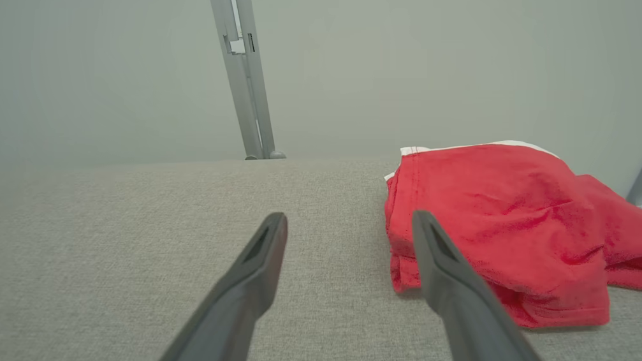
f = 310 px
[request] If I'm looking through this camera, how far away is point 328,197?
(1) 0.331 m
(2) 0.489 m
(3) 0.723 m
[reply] 1
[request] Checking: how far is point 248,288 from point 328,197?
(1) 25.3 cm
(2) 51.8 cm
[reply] 1
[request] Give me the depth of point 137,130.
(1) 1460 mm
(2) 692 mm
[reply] 2
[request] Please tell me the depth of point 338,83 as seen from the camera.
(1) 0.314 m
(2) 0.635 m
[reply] 2
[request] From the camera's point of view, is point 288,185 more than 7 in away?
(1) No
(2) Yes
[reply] 2
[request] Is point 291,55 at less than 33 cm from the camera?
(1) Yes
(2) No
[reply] 2
